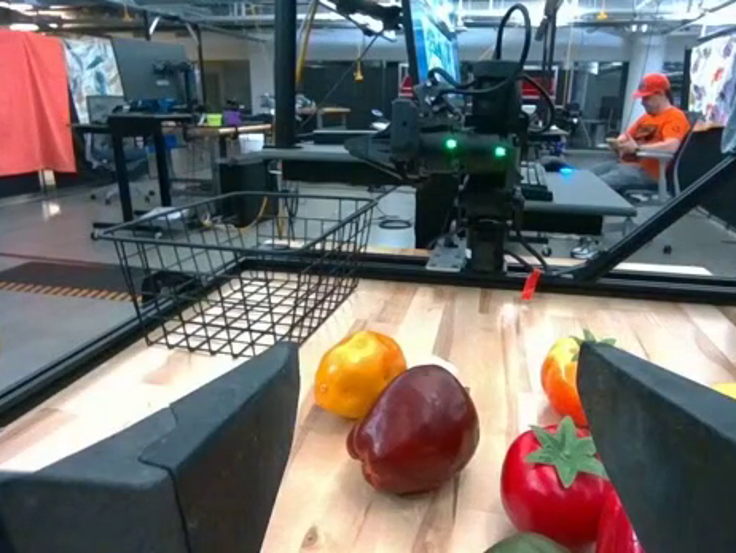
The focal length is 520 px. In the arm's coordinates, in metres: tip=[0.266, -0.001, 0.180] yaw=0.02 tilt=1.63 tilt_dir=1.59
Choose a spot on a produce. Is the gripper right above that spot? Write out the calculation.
Produce: pixel (414, 434)
Where the gripper would land: below the picture
Gap right in the picture ≈ 0.008 m
Gap up in the picture ≈ 0.180 m
Picture right, in the arm's axes = (cos(yaw), sin(yaw)) = (cos(0.02), sin(0.02)) = (1.000, 0.020)
Picture up, in the arm's axes = (-sin(yaw), cos(yaw)) = (-0.020, 1.000)
Move = gap right · picture right + gap up · picture up = 0.008 · (1.000, 0.020) + 0.180 · (-0.020, 1.000) = (0.004, 0.180) m
Target = tip + move = (0.266, -0.001) + (0.004, 0.180) = (0.270, 0.179) m
Distance to move = √(0.004² + 0.180²) = 0.180 m
Lined up (within 0.02 m)? 0.180 ≥ 0.02, so no
